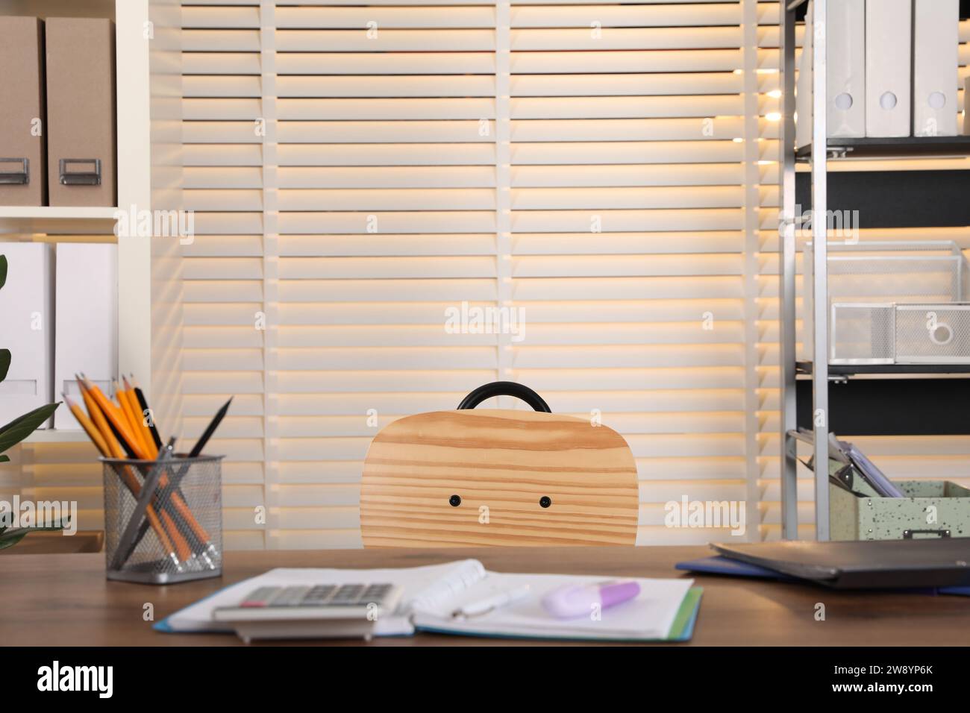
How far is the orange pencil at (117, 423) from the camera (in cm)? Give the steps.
Opposite edges: (77, 376), (155, 458)
True size across the view ≈ 10.8 cm
Size in pixels = √((155 - 77)² + (458 - 376)²) = 113 px
Focal length ≈ 930 px
Depth = focal length × true size / size in pixels = 930 × 10.8 / 113 = 88.9 cm
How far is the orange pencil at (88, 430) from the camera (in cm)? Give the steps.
Opposite edges: (66, 395), (111, 457)
True size across the view ≈ 7.4 cm
Size in pixels = √((111 - 66)² + (457 - 395)²) = 77 px
Depth = focal length × true size / size in pixels = 930 × 7.4 / 77 = 89.4 cm
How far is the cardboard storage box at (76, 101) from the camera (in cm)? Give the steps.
Opposite edges: (81, 18), (80, 207)
True size across the view ≈ 36.6 cm
Size in pixels = √((81 - 80)² + (207 - 18)²) = 189 px
Depth = focal length × true size / size in pixels = 930 × 36.6 / 189 = 180.1 cm
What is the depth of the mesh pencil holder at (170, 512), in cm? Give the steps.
Opposite edges: (174, 454), (174, 583)
True size across the view ≈ 12.1 cm
Size in pixels = 583 - 454 = 129 px
Depth = focal length × true size / size in pixels = 930 × 12.1 / 129 = 87.2 cm
